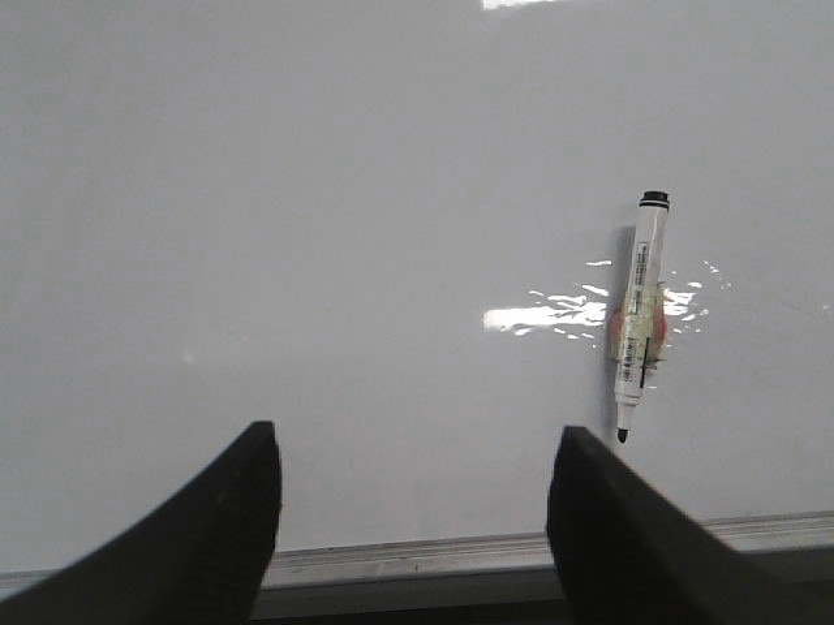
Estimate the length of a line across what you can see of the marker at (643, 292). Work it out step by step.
Physical size ≈ 13.7 cm
Endpoints: (626, 440), (655, 191)
Size in the image = sqrt((655 - 626)^2 + (440 - 191)^2) = 251 px
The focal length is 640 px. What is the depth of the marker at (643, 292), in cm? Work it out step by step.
Distance = focal length * physical size / size in the image = 640 * 13.7 / 251 = 34.9 cm
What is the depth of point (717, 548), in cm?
7.9
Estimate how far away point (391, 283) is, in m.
0.381
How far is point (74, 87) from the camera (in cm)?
40.4
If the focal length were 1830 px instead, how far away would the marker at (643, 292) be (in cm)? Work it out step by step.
Distance = focal length * physical size / size in the image = 1830 * 13.7 / 251 = 99.9 cm
